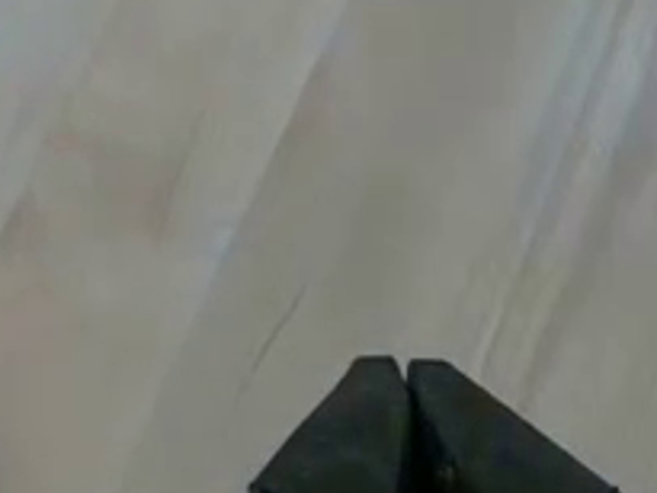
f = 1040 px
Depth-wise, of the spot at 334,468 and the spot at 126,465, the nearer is the spot at 334,468.
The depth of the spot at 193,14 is 21.9 centimeters.
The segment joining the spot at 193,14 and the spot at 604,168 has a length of 9.2 centimeters.
